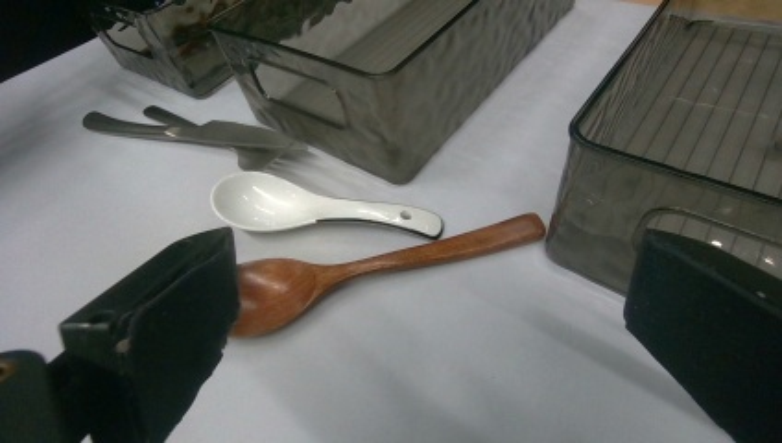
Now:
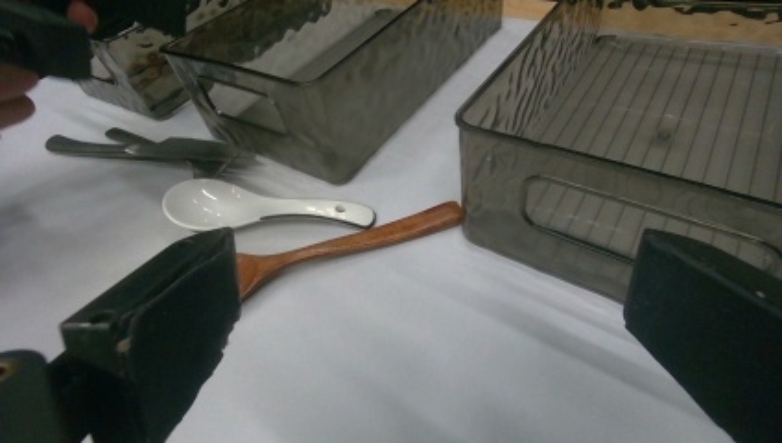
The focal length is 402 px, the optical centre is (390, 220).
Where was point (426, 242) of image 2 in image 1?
[503, 259]
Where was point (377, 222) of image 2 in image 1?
[445, 232]
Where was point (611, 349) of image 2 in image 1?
hidden
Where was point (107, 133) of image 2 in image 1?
[146, 112]
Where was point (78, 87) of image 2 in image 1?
[113, 59]
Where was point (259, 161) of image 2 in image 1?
[311, 153]
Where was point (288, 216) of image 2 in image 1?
[346, 220]
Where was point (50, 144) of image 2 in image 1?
[87, 122]
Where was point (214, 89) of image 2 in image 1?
[266, 72]
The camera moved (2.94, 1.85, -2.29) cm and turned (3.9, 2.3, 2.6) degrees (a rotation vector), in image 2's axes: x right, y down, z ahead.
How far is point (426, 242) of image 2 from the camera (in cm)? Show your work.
In image 1: (503, 259)
Lens distortion: small
With the camera's turn undone = (503, 259) rotated by (-3.9, -2.3, -2.6) degrees = (489, 281)
Shift in x = 489 - 426 = 63 px
Pixels from centre = 489 - 390 = 99 px
Depth = (focal length * move right - pixels from centre * move ahead) / shift = (402 * 2.94 - 99 * (-2.29)) / 63 = (1181.88 - (-226.71)) / 63 = 1408.59 / 63 = 22.4 cm
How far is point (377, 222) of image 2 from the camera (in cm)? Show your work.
In image 1: (445, 232)
Lens distortion: small
With the camera's turn undone = (445, 232) rotated by (-3.9, -2.3, -2.6) degrees = (430, 257)
Shift in x = 430 - 377 = 53 px
Pixels from centre = 430 - 390 = 40 px
Depth = (focal length * move right - pixels from centre * move ahead) / shift = (402 * 2.94 - 40 * (-2.29)) / 53 = (1181.88 - (-91.6)) / 53 = 1273.48 / 53 = 24.0 cm
